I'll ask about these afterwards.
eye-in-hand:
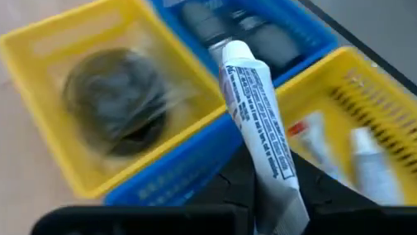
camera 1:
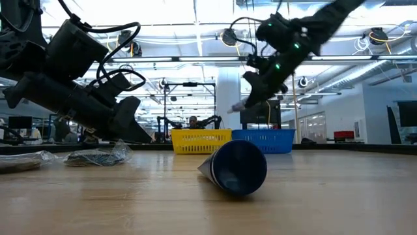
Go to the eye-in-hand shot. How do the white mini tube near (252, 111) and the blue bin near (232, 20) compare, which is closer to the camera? Closer: the white mini tube
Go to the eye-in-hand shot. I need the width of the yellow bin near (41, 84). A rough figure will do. That'd be about 0.11 m.
